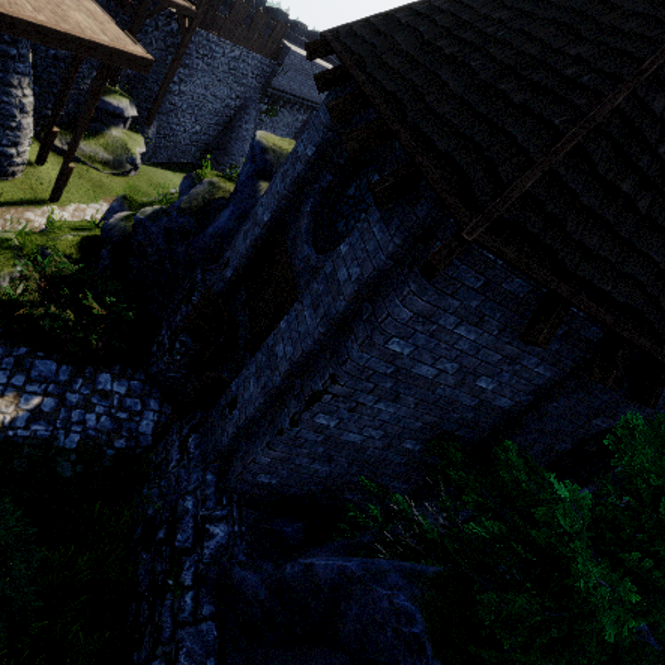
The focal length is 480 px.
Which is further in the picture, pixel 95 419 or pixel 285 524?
pixel 95 419

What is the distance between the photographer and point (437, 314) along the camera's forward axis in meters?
5.34

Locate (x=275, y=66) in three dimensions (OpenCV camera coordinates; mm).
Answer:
(-3617, -16948, 30277)

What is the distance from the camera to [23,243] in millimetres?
10795

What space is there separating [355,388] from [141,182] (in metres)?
20.8

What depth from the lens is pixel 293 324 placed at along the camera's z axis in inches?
262

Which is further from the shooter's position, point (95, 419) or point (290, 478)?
point (95, 419)

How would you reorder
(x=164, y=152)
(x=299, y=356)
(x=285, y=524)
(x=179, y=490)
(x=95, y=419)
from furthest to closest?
(x=164, y=152) > (x=95, y=419) > (x=179, y=490) > (x=285, y=524) > (x=299, y=356)

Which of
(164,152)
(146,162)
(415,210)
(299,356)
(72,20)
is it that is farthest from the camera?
(164,152)

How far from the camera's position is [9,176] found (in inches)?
643

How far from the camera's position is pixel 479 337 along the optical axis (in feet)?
18.8

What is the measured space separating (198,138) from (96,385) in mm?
24947

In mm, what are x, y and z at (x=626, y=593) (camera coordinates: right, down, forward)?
(2350, 2081, 3882)

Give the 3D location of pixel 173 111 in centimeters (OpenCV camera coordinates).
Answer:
(-902, -1255, 2701)

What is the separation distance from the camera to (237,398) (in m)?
7.37

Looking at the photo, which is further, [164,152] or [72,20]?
[164,152]

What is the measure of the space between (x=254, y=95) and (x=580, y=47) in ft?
97.6

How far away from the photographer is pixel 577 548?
4.54 metres

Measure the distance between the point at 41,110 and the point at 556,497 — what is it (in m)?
22.4

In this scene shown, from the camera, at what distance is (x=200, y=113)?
28.7 metres

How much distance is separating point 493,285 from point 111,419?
769 centimetres

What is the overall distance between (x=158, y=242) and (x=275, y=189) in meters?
3.74

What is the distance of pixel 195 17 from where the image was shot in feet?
71.7
